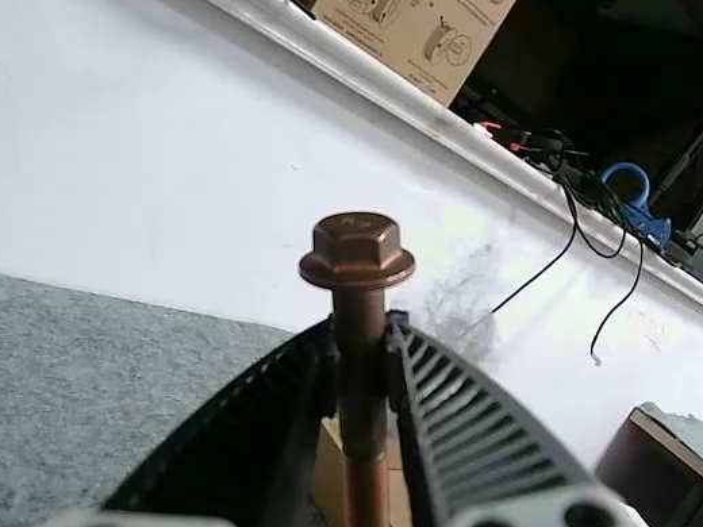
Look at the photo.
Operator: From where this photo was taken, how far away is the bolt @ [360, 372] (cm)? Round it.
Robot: 13 cm
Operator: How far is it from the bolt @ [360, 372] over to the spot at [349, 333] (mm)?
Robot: 12 mm
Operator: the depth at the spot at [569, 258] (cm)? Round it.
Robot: 80 cm
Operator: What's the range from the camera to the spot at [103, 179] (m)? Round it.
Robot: 0.44 m
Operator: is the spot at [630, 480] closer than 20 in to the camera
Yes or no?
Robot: no
